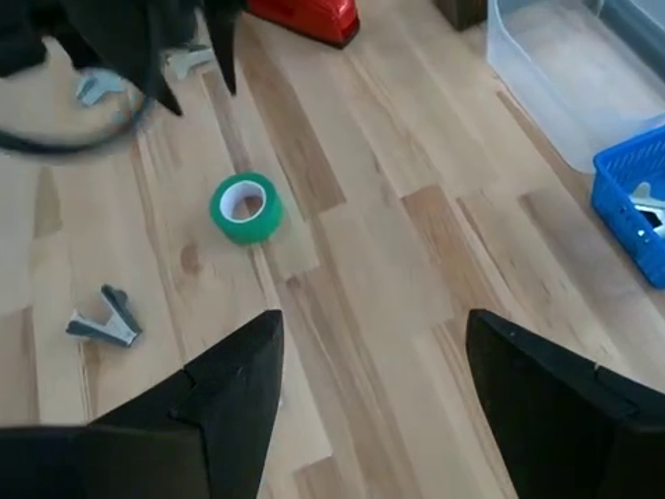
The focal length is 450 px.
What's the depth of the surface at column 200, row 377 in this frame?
7.1 centimeters
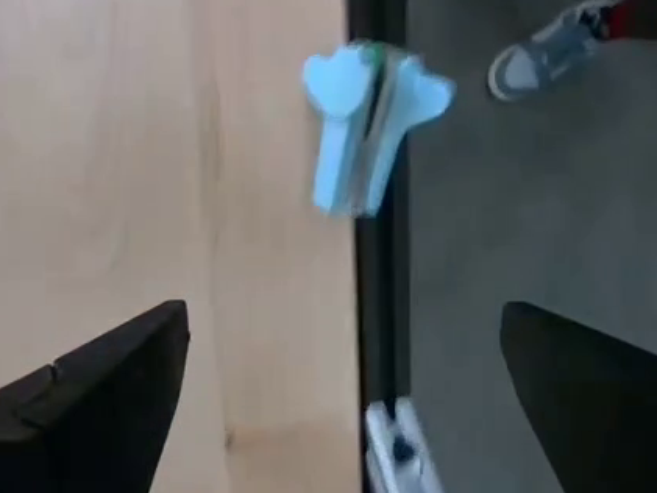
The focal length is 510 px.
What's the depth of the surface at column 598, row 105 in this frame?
114.6 centimeters
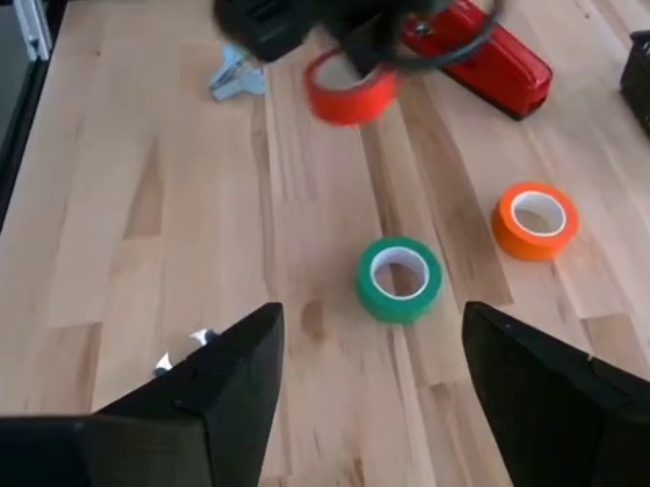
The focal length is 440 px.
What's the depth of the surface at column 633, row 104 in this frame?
42.4 centimeters
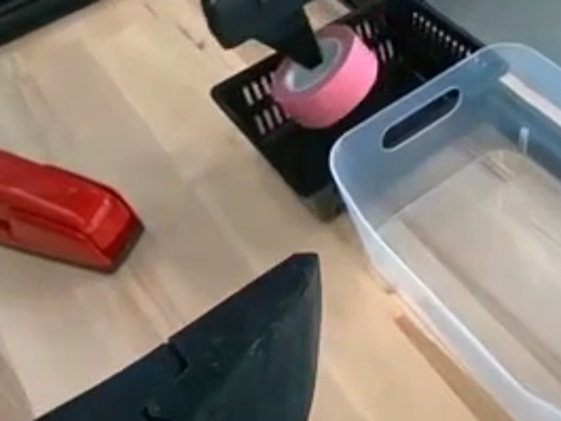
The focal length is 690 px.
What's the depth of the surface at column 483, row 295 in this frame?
37.8 centimeters
